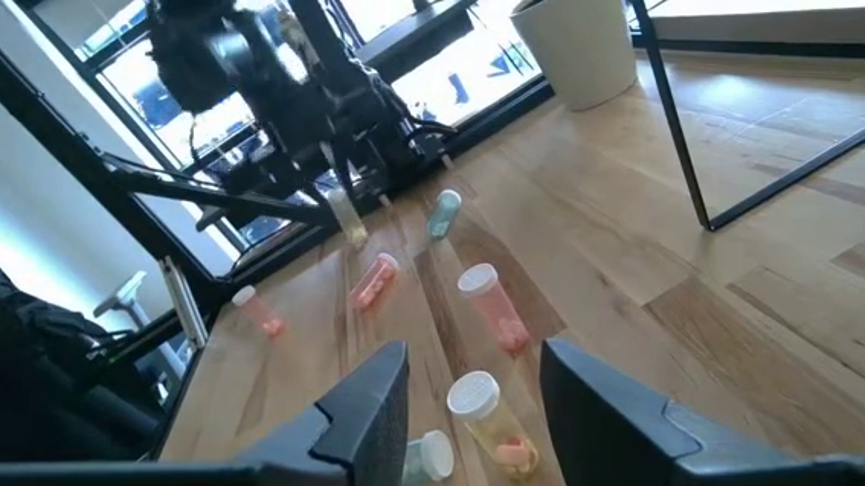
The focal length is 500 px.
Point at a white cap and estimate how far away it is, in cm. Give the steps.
Pixel: (472, 398)
Endpoints: (455, 414), (492, 378)
Size in pixels = sqrt((492 - 455)^2 + (414 - 378)^2) = 52 px
Physical size: about 2.6 cm
Depth = focal length * physical size / size in pixels = 500 * 2.6 / 52 = 25.0 cm
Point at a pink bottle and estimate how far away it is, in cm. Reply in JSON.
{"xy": [481, 288], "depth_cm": 32.2}
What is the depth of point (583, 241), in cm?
41.2
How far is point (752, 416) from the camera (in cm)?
22.9
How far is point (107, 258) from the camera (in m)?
2.731
